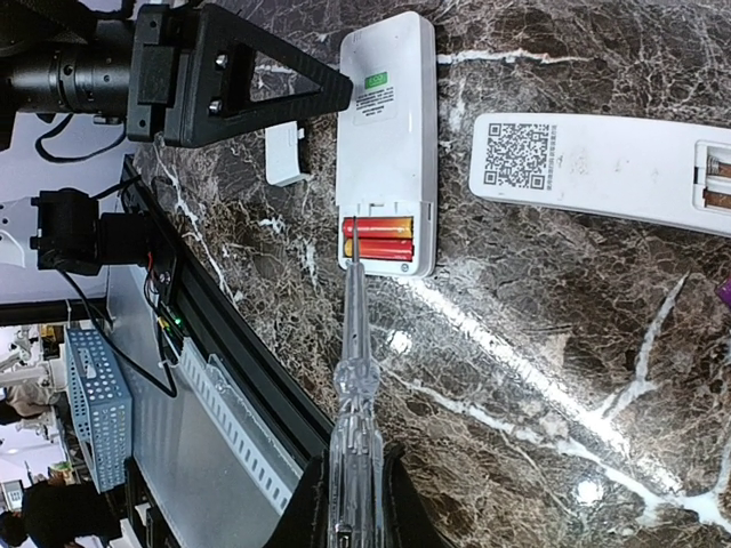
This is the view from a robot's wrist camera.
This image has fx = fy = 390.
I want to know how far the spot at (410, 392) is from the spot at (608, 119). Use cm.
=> 15.8
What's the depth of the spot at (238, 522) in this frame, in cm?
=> 33.6
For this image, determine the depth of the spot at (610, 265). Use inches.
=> 5.2
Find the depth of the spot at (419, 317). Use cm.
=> 19.4
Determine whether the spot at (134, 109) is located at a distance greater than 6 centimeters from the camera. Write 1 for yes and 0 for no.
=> 1
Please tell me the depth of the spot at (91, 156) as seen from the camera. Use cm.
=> 50.4
